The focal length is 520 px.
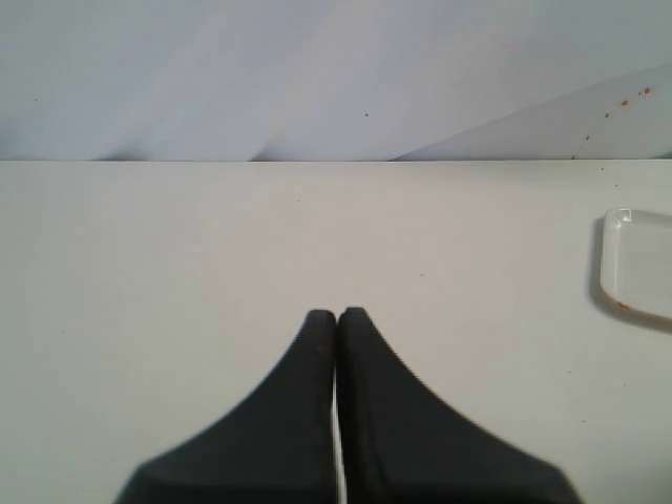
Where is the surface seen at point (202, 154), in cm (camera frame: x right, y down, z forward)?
(-18.1, -10.1, 70.9)

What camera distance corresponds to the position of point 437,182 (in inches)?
25.80

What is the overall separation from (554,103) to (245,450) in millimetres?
706

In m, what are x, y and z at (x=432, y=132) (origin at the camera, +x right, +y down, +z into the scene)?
(0.132, -0.129, 0.697)

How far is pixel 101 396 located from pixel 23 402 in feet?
0.17

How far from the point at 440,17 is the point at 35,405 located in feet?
1.83

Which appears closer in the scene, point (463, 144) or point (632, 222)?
point (632, 222)

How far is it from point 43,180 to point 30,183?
0.59 inches

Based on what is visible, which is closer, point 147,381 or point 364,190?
point 147,381

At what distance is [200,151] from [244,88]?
0.11m

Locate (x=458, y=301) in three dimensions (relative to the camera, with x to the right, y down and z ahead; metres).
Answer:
(0.107, 0.063, 0.447)

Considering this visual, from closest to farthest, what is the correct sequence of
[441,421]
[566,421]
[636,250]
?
[441,421] < [566,421] < [636,250]

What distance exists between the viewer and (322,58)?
0.63 meters

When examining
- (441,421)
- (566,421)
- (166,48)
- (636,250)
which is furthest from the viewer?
(166,48)

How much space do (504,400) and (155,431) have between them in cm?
23.2

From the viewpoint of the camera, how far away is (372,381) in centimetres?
8.6

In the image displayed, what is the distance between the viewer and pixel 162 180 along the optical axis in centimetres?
67.1

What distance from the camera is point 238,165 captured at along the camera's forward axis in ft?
2.32

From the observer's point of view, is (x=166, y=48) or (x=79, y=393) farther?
(x=166, y=48)

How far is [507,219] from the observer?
0.57m

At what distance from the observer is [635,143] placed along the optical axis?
2.331ft

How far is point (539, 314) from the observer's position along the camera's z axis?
1.416 ft

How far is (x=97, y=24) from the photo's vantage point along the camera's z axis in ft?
1.99
